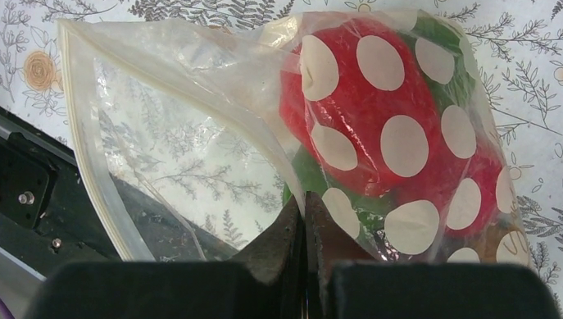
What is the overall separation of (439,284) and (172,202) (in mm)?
326

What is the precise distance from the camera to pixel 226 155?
314 mm

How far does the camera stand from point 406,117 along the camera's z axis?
0.155 m

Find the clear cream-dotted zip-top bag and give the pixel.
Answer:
(202, 138)

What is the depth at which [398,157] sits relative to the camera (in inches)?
6.02

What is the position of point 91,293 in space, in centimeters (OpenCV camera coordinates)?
(-1.7, 1.2, 3.4)

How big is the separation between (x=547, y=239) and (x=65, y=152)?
44.1 centimetres

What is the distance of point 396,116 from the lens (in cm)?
15.3

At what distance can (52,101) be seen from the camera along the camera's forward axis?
37.1 cm

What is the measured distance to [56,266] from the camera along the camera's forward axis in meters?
0.383

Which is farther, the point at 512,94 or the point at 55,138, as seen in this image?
the point at 55,138

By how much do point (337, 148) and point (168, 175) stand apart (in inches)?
8.88

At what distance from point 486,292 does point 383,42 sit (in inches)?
5.86

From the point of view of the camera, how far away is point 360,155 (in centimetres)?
14.7

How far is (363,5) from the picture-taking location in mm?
272

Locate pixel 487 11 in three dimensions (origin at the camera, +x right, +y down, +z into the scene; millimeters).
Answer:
(151, -109, 247)

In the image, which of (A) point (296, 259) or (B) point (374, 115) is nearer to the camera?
(A) point (296, 259)

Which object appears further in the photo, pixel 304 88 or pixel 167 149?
pixel 167 149
